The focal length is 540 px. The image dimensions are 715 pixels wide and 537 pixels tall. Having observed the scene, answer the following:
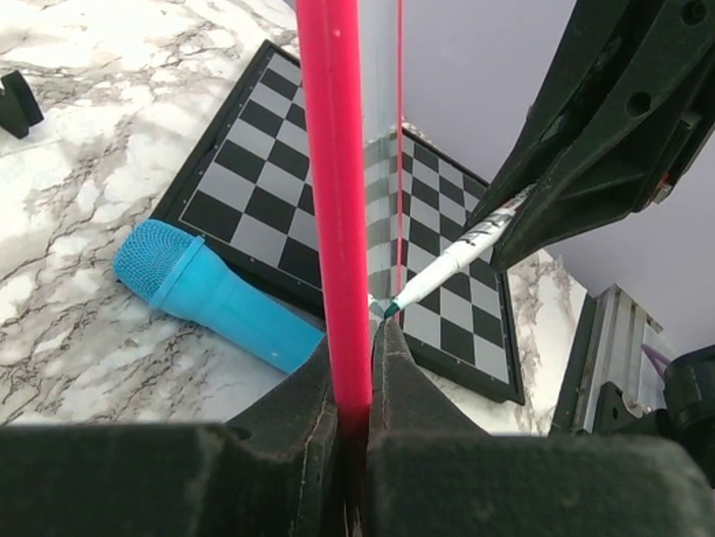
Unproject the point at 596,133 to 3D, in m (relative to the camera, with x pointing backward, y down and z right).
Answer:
(-0.197, -0.051, 0.091)

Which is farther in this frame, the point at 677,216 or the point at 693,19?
the point at 677,216

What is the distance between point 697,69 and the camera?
0.611 ft

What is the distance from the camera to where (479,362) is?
0.436 metres

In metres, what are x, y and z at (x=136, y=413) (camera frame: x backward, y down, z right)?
(-0.286, 0.076, -0.116)

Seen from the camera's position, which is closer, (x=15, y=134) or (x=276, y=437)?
(x=276, y=437)

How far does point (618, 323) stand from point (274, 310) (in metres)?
0.495

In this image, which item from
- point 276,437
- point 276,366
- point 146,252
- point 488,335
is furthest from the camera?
point 488,335

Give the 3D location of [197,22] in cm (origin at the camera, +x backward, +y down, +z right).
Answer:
(-55.9, -25.4, -16.5)

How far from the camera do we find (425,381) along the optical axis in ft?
0.322

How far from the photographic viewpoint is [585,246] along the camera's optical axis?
2.300 feet

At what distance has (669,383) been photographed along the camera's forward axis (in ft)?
1.415

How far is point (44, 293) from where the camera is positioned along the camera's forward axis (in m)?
0.300

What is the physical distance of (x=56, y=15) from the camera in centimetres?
44.6

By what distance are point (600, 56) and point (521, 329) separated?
0.377 metres

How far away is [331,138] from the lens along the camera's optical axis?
0.065 m

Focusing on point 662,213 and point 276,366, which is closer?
point 276,366

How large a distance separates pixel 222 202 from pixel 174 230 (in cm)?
7.7

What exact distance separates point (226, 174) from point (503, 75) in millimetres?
417

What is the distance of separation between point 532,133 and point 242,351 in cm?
22.3

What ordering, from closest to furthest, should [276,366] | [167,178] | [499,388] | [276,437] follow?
[276,437] → [276,366] → [167,178] → [499,388]

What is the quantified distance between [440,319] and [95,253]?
0.850 feet

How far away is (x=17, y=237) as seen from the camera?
0.311m
